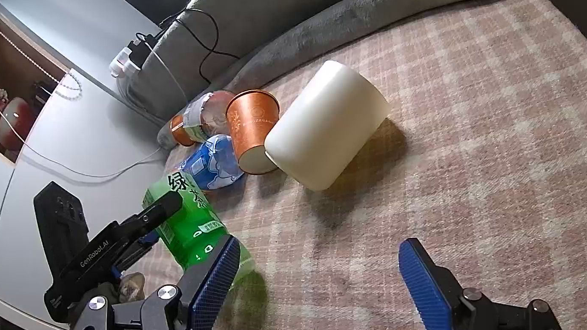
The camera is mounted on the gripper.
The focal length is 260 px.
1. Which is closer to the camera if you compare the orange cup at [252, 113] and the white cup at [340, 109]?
The white cup is nearer the lens.
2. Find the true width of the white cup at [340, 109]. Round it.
Something like 7 cm.
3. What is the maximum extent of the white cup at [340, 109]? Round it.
Roughly 9 cm.
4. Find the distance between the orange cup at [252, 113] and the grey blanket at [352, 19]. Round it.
Close to 18 cm.
